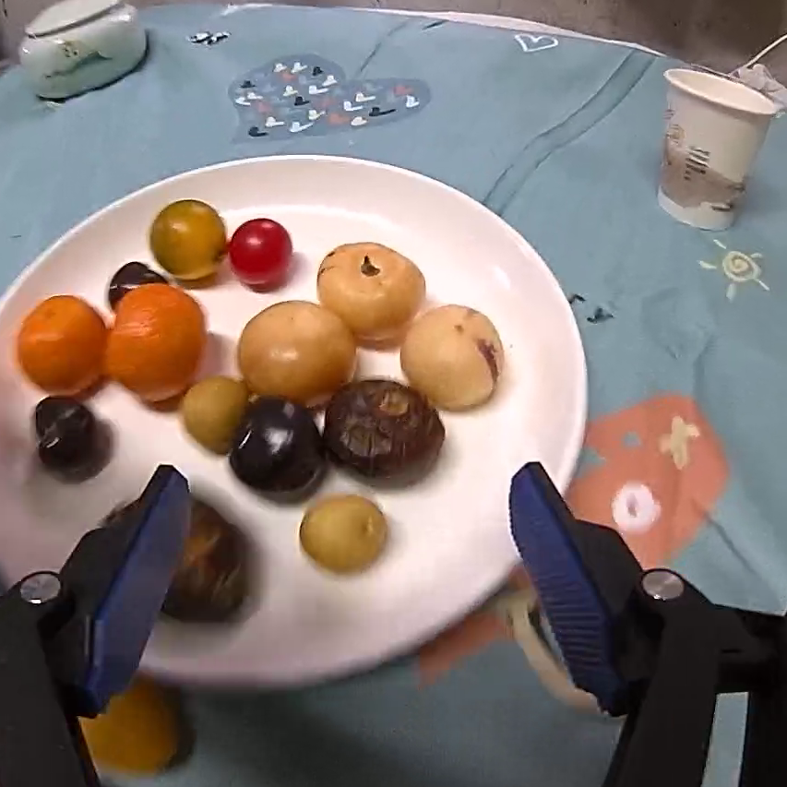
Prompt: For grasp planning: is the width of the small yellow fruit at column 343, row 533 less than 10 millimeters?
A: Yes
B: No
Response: B

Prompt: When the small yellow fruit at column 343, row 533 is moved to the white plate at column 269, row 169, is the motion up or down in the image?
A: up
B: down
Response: A

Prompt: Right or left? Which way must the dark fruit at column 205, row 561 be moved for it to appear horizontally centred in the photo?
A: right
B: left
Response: A

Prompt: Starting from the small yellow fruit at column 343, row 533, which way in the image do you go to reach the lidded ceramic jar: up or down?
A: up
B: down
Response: A

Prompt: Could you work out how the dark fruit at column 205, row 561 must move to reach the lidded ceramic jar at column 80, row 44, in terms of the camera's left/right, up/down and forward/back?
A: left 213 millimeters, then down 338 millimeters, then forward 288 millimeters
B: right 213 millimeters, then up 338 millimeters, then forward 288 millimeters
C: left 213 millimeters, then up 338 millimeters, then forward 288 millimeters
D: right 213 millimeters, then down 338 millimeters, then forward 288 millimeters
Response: C

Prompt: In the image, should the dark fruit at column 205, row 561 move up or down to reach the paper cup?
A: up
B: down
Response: A

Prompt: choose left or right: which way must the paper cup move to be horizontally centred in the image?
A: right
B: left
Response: B

